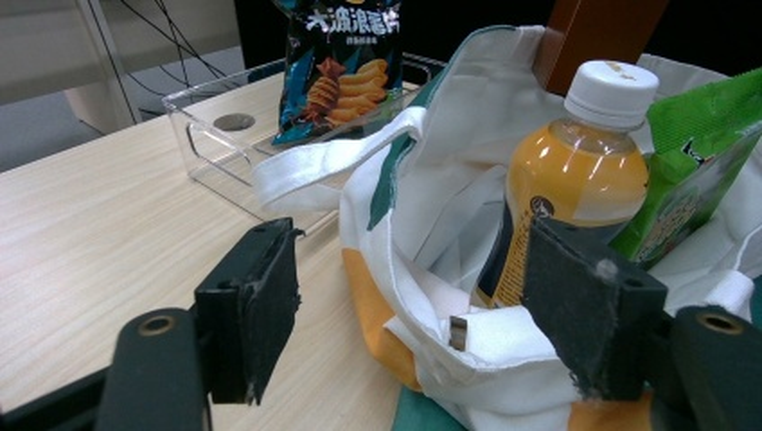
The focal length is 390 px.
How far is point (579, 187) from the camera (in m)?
0.162
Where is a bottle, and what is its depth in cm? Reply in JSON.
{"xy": [577, 169], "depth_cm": 16.2}
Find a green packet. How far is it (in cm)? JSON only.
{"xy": [705, 121], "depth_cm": 17.8}
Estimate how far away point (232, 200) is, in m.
0.349
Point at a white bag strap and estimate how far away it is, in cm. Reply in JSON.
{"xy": [286, 176], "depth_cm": 20.4}
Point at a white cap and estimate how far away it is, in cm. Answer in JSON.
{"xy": [611, 90], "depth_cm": 14.6}
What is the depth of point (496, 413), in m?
0.182
